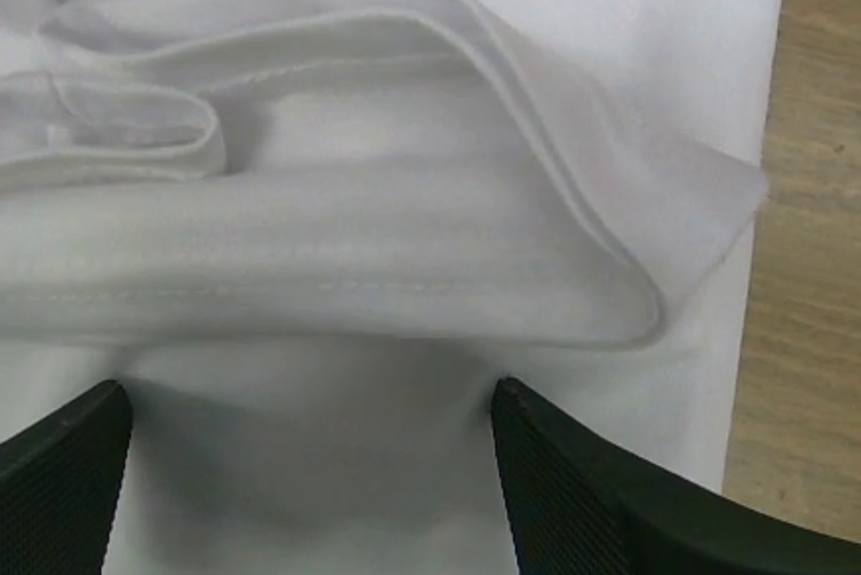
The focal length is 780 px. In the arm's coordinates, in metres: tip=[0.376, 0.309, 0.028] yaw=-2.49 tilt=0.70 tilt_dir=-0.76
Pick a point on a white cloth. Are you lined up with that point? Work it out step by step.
White cloth: at (400, 112)
Spot straight below the gripper: (307, 394)
Offset right in the picture ~ 0.018 m
Offset up in the picture ~ 0.053 m
Picture right, in the arm's axes = (cos(yaw), sin(yaw)) = (cos(-2.49), sin(-2.49)) = (-0.795, -0.606)
Picture up, in the arm's axes = (-sin(yaw), cos(yaw)) = (0.606, -0.795)
Move = offset right * picture right + offset up * picture up = 0.018 * (-0.795, -0.606) + 0.053 * (0.606, -0.795) = (0.018, -0.053) m
Goal = tip + move = (0.376, 0.309) + (0.018, -0.053) = (0.394, 0.256) m
Distance to move = sqrt(0.018**2 + (-0.053)**2) = 0.056 m
Lined up (within 0.02 m)? 0.056 >= 0.02, so no
